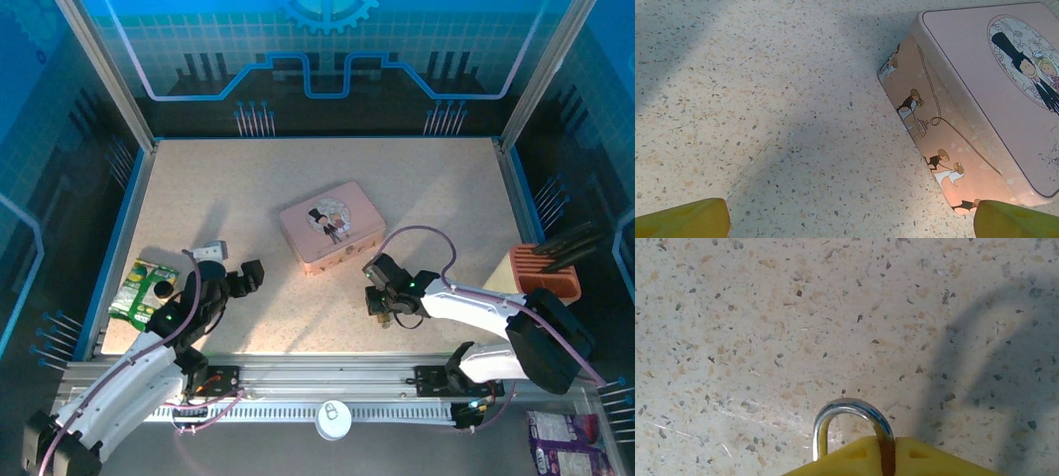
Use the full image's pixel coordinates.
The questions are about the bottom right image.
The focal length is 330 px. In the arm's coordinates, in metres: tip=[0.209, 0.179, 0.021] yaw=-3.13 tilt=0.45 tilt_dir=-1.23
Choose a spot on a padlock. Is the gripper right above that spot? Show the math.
Padlock: pixel (849, 404)
Going straight down, the gripper lands at: (894, 439)
Gap right in the image ≈ -0.013 m
Gap up in the image ≈ 0.014 m
Image right, in the arm's axes = (cos(yaw), sin(yaw)) = (cos(-3.13), sin(-3.13)) = (-1.000, -0.012)
Image up, in the arm's axes = (-sin(yaw), cos(yaw)) = (0.012, -1.000)
Move = gap right × image right + gap up × image up = -0.013 × (-1.000, -0.012) + 0.014 × (0.012, -1.000) = (0.013, -0.014) m
Goal = tip + move = (0.209, 0.179) + (0.013, -0.014) = (0.222, 0.165) m
Distance to move = √(0.013² + (-0.014)²) = 0.019 m
Lined up (within 0.02 m)? 0.019 < 0.02, so yes
